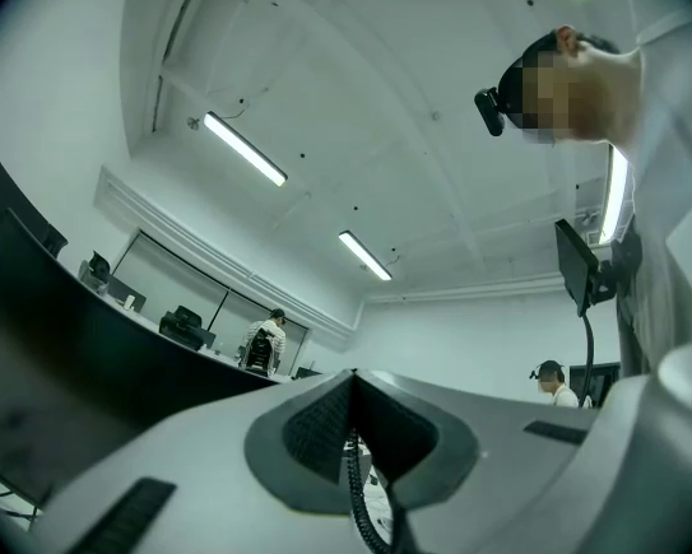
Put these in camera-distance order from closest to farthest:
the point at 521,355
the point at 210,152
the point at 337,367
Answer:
the point at 521,355, the point at 210,152, the point at 337,367

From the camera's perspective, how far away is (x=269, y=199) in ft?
10.18

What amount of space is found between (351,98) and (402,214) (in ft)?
5.41

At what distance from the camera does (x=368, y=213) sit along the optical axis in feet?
9.30

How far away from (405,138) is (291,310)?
306.2 cm

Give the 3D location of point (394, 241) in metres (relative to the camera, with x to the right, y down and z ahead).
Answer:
(0.829, -0.612, 3.200)

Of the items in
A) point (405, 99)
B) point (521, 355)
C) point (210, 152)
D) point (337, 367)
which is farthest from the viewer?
point (337, 367)

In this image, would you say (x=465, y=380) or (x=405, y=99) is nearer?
(x=405, y=99)

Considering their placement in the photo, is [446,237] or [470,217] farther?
[446,237]

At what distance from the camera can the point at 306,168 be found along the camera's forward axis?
2.42m

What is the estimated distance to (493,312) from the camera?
2576mm

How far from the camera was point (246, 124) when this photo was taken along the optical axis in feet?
6.45

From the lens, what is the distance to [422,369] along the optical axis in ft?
9.50

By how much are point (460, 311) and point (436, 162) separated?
7.847 feet

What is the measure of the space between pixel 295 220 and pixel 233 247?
117.6 centimetres

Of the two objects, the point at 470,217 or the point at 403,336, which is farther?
the point at 403,336

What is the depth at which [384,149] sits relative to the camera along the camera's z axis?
1.94 metres

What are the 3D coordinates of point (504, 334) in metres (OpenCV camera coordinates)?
(2.349, 0.866, 2.323)

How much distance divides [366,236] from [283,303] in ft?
6.10

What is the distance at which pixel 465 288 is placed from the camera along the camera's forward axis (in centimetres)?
276.9

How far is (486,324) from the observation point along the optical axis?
2.58m

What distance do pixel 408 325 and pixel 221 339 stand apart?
10.896 feet

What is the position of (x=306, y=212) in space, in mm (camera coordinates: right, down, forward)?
(-676, -1110, 3150)
